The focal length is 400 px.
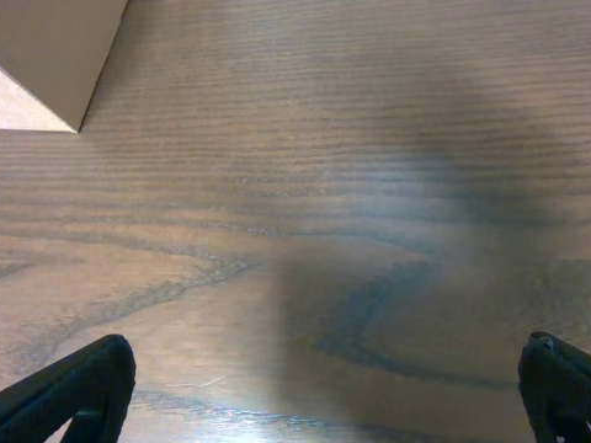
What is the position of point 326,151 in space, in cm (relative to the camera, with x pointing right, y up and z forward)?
(1.6, 3.6, 20.4)

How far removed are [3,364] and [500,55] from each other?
29.0 centimetres

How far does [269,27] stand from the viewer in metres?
0.241

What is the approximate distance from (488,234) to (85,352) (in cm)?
16.0

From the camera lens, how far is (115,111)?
0.235 meters

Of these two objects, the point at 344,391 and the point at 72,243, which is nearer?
the point at 344,391

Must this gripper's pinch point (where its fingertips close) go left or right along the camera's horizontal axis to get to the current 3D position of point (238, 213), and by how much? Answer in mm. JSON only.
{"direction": "left", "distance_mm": 34}

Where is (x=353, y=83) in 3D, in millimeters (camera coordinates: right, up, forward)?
(32, 76, 217)

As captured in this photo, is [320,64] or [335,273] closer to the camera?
[335,273]

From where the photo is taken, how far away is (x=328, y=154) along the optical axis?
203 millimetres

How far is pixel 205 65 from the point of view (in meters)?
0.237

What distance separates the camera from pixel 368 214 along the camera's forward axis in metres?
0.188

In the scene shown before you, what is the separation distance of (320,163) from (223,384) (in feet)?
0.367

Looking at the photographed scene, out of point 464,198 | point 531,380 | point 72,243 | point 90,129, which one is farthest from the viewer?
point 90,129

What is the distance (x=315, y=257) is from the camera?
18.5cm

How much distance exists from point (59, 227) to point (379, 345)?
0.558ft

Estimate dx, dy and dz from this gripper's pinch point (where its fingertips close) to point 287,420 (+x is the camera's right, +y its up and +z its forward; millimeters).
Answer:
(-9, -46, 67)

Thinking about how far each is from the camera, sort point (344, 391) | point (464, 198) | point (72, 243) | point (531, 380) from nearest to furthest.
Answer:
point (531, 380) < point (344, 391) < point (464, 198) < point (72, 243)

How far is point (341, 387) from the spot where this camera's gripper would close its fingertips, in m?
0.077

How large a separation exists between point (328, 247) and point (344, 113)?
0.245 feet

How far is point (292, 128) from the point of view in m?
0.212

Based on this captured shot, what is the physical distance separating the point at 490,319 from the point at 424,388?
0.132 ft

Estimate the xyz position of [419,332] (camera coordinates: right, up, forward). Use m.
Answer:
(0.052, -0.047, 0.165)

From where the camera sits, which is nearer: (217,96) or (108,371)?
(108,371)

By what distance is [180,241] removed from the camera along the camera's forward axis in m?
0.199

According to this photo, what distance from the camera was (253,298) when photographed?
0.600ft

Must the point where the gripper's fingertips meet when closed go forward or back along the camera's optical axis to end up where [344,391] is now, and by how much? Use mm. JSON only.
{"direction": "forward", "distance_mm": 68}
